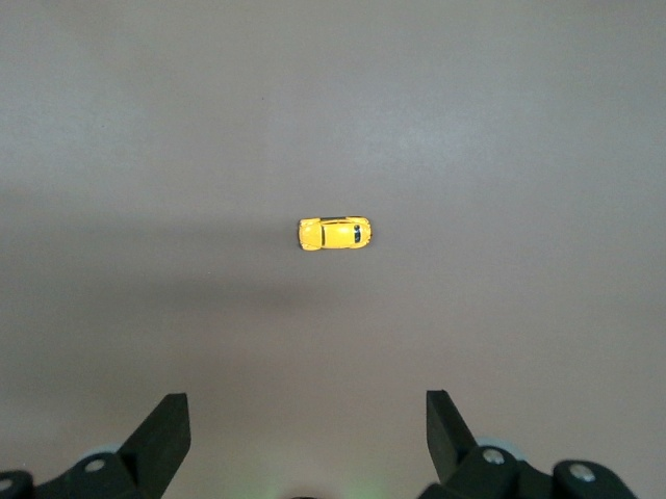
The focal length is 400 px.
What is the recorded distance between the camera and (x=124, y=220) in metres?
0.617

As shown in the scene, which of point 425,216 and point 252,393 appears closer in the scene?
point 425,216

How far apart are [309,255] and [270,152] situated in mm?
165

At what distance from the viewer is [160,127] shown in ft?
1.937

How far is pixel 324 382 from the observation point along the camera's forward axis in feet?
2.159

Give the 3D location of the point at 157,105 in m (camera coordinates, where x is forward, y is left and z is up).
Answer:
(0.585, 0.260, 0.213)

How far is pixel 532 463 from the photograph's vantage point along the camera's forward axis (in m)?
0.675

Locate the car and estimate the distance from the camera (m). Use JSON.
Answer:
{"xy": [333, 232], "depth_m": 0.575}

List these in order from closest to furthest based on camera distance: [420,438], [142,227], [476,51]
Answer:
[476,51] → [142,227] → [420,438]

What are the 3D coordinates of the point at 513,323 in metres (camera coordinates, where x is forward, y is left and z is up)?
(0.632, -0.280, -0.115)

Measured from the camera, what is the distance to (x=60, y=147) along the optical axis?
599 mm

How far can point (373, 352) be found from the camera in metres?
0.647

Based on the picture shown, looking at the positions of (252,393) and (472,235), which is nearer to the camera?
(472,235)

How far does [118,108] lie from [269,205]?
0.261 m

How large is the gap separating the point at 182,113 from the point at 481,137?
1.432 ft

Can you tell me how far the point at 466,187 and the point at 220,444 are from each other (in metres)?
0.584

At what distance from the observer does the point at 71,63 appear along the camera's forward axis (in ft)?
1.894

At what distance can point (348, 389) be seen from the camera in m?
0.659
